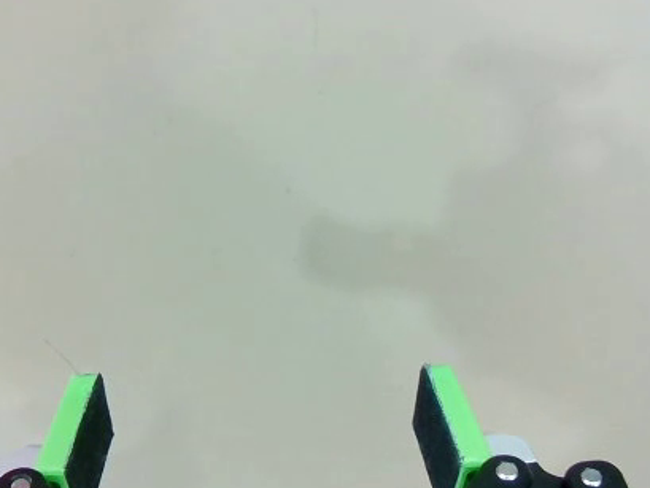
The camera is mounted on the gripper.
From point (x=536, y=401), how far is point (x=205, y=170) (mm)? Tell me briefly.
It comes to 238 millimeters.

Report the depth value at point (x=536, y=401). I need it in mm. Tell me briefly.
The camera is 314 millimeters from point (x=536, y=401).

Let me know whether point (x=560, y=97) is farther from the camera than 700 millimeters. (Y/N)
N

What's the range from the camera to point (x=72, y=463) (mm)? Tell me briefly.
97 millimeters or so.

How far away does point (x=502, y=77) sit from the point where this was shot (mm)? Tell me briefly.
Roughly 300 millimeters from the viewpoint.

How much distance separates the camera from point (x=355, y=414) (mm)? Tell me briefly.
Looks like 334 millimeters.

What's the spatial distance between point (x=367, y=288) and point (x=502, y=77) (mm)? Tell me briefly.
Around 140 millimeters, point to point.

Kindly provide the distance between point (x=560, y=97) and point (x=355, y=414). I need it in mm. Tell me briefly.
Roughly 215 millimeters.

